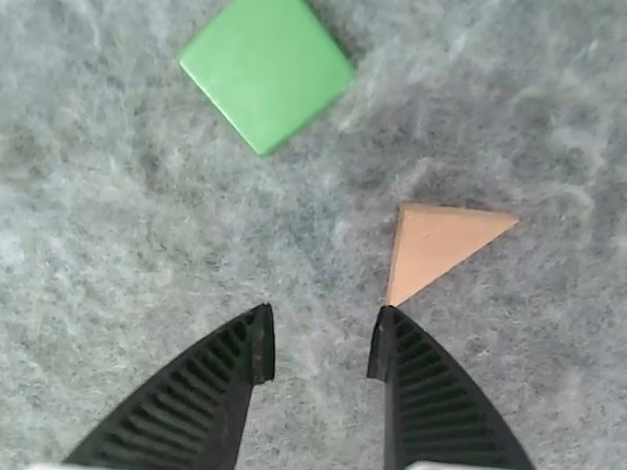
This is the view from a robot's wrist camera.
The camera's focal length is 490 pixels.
Prompt: Tell me the distance from the viewpoint to the green square at (267, 62). Give it in centimetres.
Response: Approx. 13.1 cm

Prompt: Tell me the distance from the viewpoint to the spot at pixel (190, 447). Give it in centimetres.
Response: Approx. 8.2 cm

Prompt: Tell me the distance from the viewpoint to the tan triangle at (436, 245). Give it in centimetres.
Response: Approx. 15.1 cm

Prompt: Tell me the distance from the viewpoint to the spot at pixel (524, 78). Give it in centimetres.
Response: Approx. 14.2 cm

Prompt: Tell me the distance from the viewpoint to the spot at pixel (18, 21). Give it in centimetres.
Response: Approx. 13.6 cm

Prompt: Tell me the distance from the viewpoint to the spot at pixel (434, 160). Give it in centimetres.
Response: Approx. 15.0 cm

Prompt: What's the distance to the spot at pixel (91, 28) from the camera position in centimetres?
Response: Approx. 13.7 cm

Prompt: Judging from the image, how far is the green square at (267, 62) from the tan triangle at (436, 245) in centimetres?
Response: Approx. 7.2 cm

